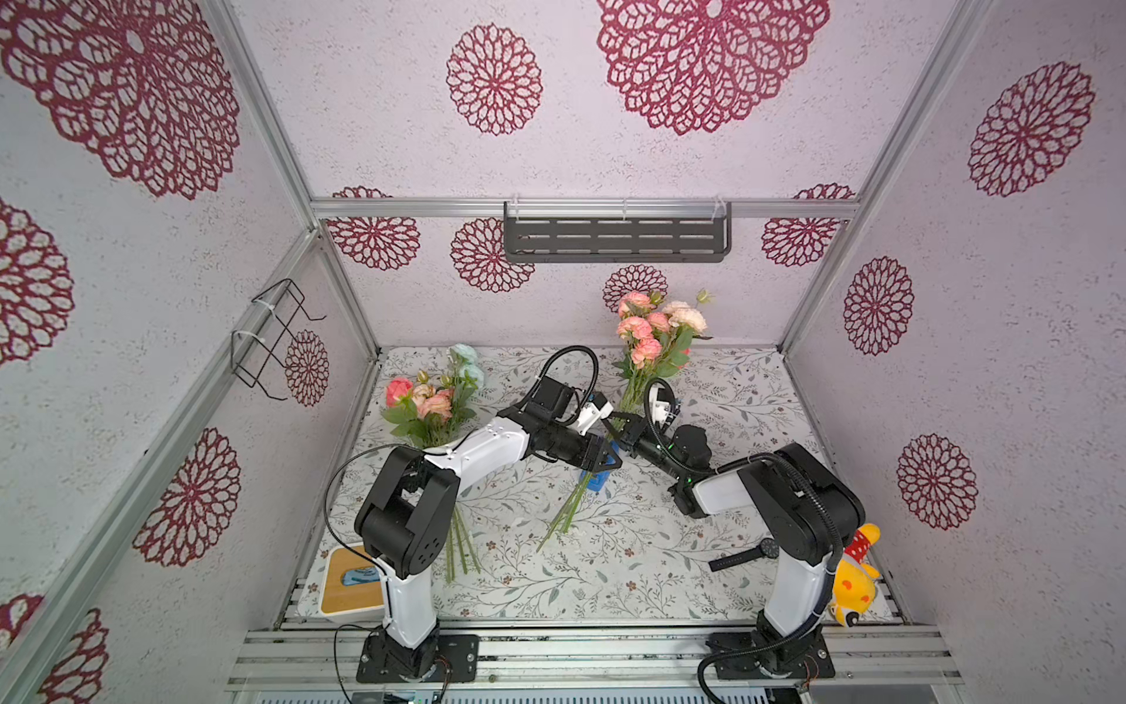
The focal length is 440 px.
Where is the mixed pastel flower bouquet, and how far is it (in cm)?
(428, 411), 100.9 cm
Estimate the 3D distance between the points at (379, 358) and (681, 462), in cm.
91.4
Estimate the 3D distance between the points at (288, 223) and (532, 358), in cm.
63.5
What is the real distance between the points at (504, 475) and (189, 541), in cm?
54.5
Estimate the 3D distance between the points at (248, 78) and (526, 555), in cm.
98.9
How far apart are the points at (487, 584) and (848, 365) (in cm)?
94.1
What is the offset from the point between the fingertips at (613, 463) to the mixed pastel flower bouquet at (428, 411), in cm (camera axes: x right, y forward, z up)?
-41.0, 14.4, 9.6
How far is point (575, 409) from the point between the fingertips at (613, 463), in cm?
14.3
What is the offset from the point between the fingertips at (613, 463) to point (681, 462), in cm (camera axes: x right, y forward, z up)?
10.3, -11.4, 2.1
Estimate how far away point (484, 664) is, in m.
0.758
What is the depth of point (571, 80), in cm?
78.3
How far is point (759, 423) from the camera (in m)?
1.084
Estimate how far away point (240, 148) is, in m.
0.760
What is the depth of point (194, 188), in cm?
66.8
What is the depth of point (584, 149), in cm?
86.9
